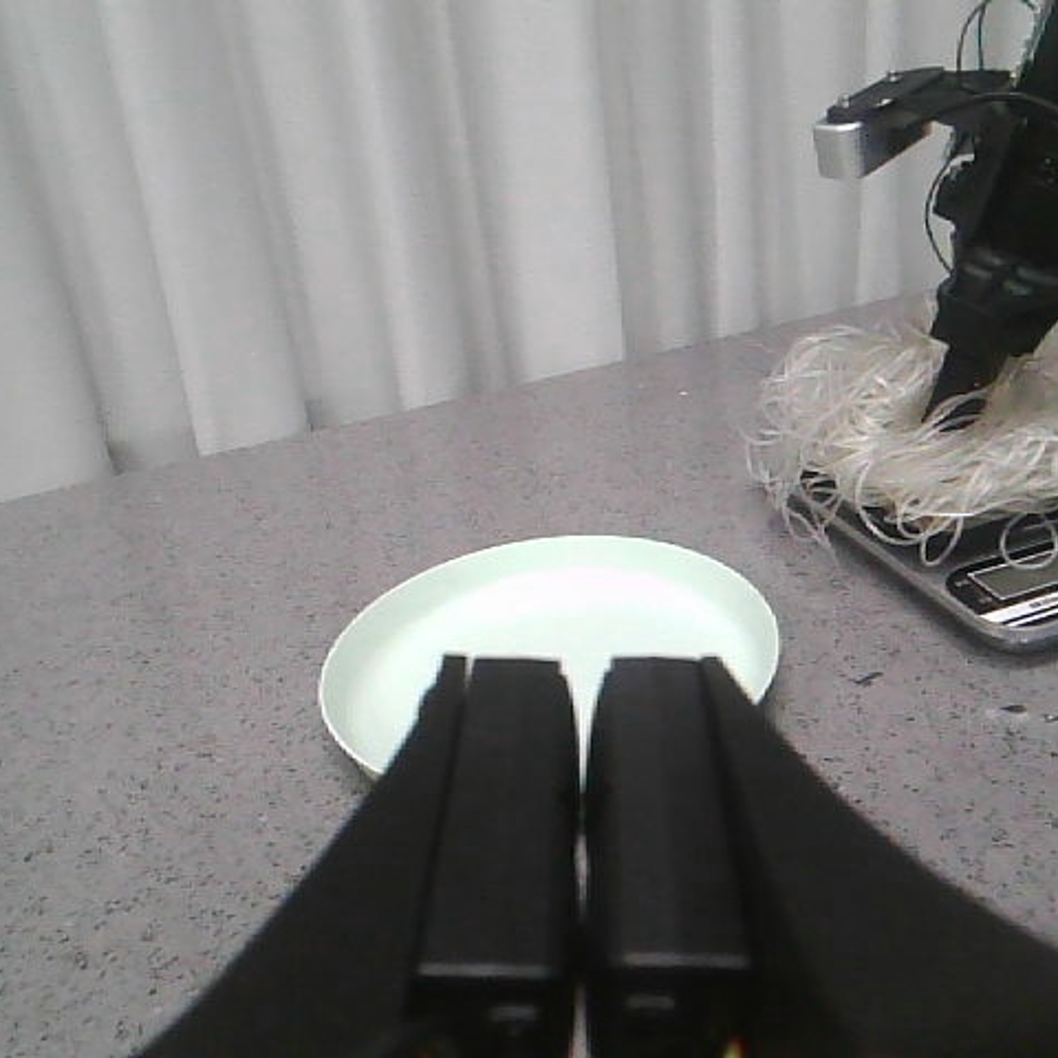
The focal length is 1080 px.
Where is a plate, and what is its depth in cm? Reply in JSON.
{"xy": [574, 600], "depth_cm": 49.8}
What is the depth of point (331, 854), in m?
0.078
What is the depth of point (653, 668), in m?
0.112
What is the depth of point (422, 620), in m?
0.487
